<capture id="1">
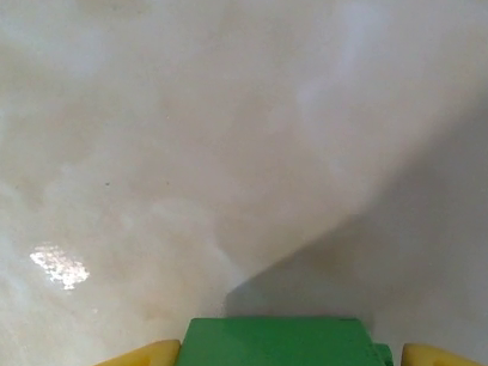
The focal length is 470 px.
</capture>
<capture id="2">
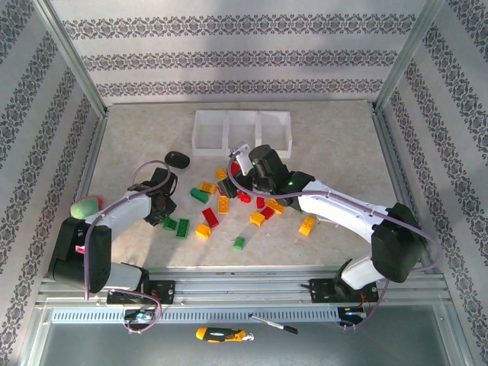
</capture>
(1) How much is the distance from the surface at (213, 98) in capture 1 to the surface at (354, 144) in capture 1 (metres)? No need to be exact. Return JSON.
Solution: {"result_m": 0.03}
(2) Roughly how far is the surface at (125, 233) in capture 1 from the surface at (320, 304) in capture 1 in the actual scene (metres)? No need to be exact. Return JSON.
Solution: {"result_m": 0.05}
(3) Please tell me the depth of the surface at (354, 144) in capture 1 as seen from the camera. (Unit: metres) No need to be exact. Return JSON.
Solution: {"result_m": 0.10}
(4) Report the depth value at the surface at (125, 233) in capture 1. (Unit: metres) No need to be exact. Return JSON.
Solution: {"result_m": 0.11}
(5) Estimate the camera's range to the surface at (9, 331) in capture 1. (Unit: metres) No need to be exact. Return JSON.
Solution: {"result_m": 0.11}
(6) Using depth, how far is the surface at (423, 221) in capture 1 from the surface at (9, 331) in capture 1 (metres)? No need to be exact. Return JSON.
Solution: {"result_m": 0.10}
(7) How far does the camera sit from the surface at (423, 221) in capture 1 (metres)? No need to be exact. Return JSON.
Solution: {"result_m": 0.10}
